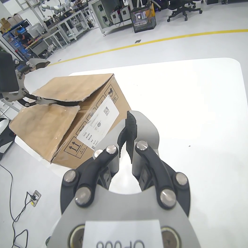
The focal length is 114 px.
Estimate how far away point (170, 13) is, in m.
2.560
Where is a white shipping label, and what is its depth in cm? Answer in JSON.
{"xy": [97, 124], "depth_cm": 27.5}
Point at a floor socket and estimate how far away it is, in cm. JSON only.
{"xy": [36, 195], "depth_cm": 105.8}
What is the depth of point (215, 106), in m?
0.313
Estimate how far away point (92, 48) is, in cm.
291.5
